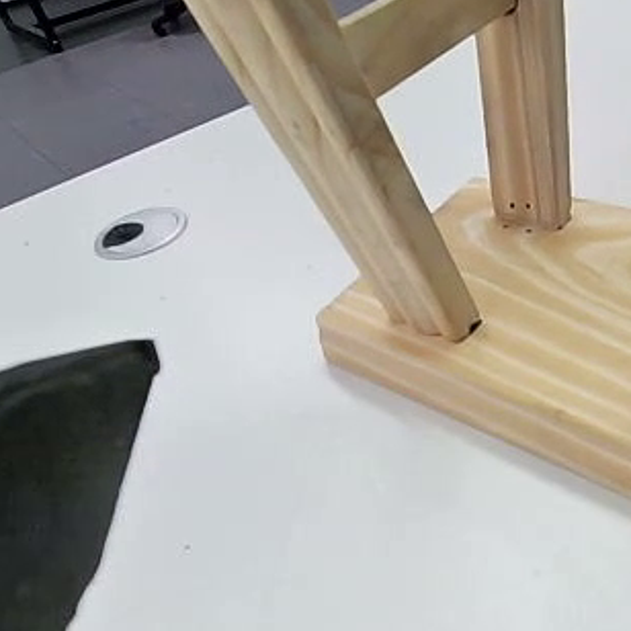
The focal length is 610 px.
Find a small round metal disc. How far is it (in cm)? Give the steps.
Position in the image: (144, 232)
Edges: (95, 248), (184, 219)
Apparent span = √((184 − 95)² + (248 − 219)²) = 94 px
True span ≈ 5.7 cm
Depth = focal length × true span / apparent span = 610 × 5.7 / 94 = 37.0 cm
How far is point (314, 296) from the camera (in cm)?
32.3
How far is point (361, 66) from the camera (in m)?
0.189
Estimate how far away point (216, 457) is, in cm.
24.9
